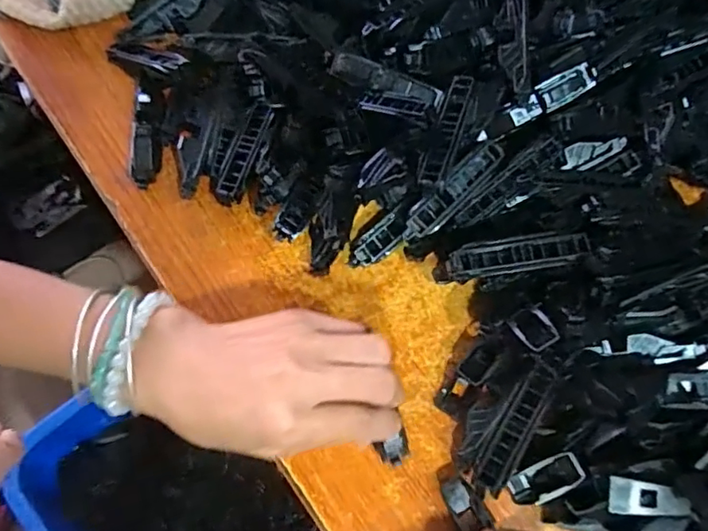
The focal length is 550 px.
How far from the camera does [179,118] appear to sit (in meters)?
0.358

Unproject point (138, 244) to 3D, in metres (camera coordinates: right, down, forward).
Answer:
(-0.135, -0.013, 0.343)

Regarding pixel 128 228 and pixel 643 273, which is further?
pixel 128 228

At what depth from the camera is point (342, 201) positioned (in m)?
0.324

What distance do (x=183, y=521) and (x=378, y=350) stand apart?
0.475 m

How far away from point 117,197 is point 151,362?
13.8 cm

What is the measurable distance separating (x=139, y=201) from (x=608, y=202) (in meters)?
0.288

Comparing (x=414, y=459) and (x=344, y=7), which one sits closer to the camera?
(x=414, y=459)

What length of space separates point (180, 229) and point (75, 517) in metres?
0.434

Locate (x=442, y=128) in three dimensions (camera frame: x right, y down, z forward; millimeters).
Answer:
(52, -80, 321)

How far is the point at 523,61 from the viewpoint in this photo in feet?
1.075

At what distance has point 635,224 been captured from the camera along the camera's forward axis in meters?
0.321

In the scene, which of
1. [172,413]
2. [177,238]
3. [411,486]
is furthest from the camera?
[177,238]

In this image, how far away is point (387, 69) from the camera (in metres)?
0.342

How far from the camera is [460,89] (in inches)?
13.01

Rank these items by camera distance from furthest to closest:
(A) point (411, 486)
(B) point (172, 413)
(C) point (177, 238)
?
(C) point (177, 238)
(A) point (411, 486)
(B) point (172, 413)

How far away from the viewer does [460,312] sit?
0.342m

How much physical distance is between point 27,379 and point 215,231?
686 millimetres

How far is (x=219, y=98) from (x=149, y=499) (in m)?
0.475

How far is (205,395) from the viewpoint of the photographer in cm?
24.7

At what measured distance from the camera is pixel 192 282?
1.110 feet

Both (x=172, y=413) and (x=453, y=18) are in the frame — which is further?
(x=453, y=18)

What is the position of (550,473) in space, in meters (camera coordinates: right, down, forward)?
(0.107, 0.113, 0.297)
